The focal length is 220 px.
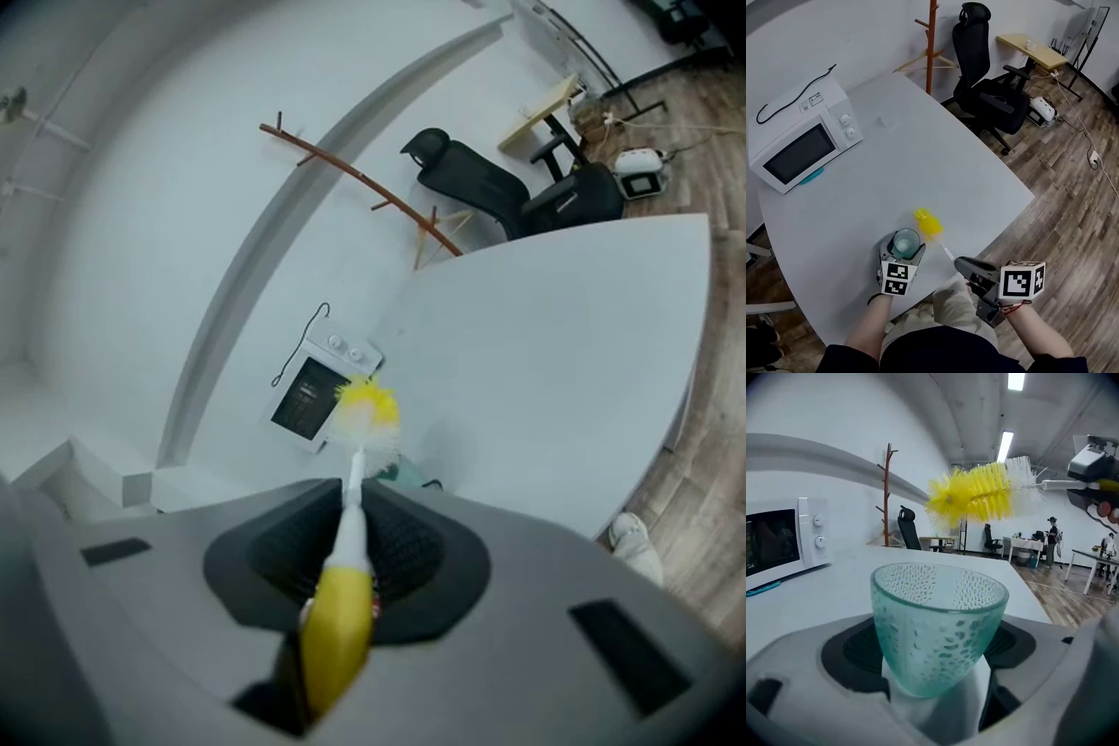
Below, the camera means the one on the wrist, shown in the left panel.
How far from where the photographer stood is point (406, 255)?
3.477 feet

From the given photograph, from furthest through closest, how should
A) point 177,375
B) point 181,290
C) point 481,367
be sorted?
1. point 177,375
2. point 181,290
3. point 481,367

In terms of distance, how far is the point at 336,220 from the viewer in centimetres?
94.6

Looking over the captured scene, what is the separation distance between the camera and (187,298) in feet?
2.551

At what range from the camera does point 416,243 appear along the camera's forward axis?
3.452 ft

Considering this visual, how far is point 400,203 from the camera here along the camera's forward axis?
0.794 meters

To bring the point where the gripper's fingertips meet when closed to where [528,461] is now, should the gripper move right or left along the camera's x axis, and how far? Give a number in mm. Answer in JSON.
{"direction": "right", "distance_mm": 188}

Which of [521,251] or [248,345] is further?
[248,345]

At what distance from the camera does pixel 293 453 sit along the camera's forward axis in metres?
1.240

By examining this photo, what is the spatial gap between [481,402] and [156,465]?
173.6 centimetres

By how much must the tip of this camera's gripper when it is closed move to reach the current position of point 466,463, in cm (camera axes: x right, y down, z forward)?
(14.4, 6.8, 16.8)

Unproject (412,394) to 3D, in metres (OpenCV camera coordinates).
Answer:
(0.087, 0.046, 0.475)

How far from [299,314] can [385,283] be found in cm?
46.1

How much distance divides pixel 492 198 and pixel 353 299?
0.813 meters

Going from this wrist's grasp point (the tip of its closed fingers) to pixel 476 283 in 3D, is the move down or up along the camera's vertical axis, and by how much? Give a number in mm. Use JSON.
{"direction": "up", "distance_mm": 261}

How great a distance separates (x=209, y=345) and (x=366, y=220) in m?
1.036

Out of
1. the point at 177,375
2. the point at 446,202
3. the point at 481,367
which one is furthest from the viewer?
the point at 446,202

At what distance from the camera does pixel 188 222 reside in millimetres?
677

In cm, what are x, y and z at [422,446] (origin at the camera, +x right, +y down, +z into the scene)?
(8.6, 12.4, 36.3)

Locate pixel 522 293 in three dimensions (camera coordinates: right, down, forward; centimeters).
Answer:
(26.0, -13.5, 33.6)

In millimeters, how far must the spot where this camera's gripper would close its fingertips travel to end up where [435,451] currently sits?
266

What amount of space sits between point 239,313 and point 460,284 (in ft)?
3.265

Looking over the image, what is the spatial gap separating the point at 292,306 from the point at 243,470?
1066 millimetres

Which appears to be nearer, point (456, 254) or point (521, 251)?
point (521, 251)

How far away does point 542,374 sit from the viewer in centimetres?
24.6

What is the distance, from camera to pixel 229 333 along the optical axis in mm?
983

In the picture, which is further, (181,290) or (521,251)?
(181,290)
